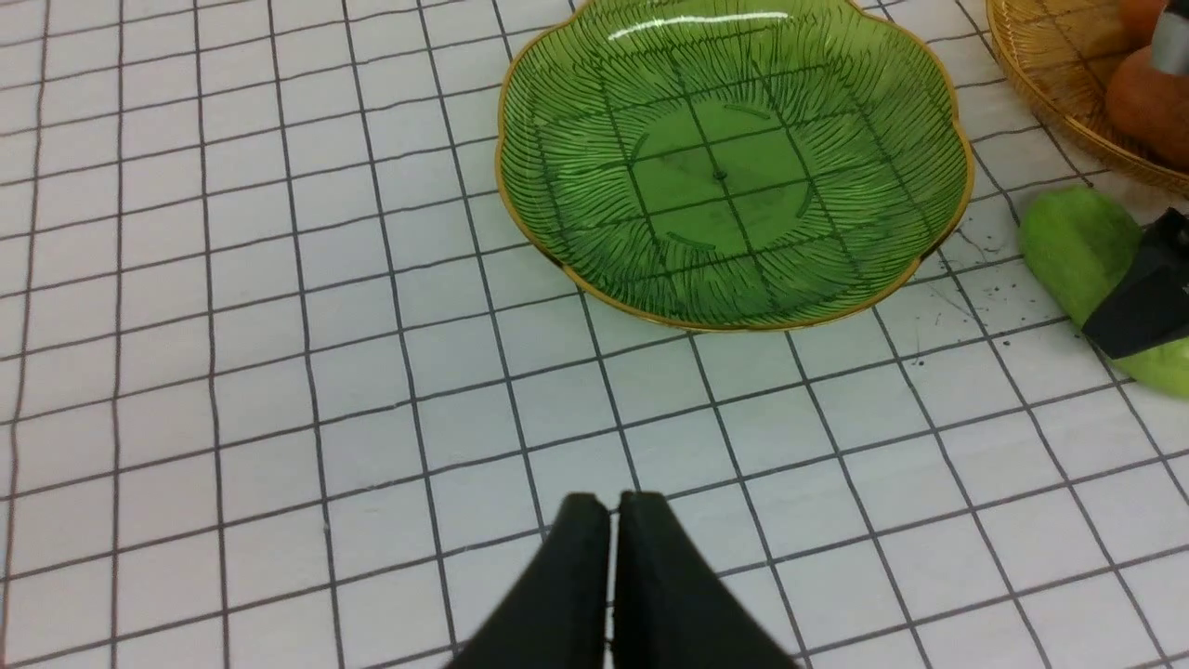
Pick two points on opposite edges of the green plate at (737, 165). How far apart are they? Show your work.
Real size ~ 24.4 cm
Opposite edges: (497, 164), (972, 164)
Size in the image = 972 - 497 = 475 px
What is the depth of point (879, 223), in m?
0.454
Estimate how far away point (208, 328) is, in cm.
43.9
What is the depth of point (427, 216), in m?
0.471
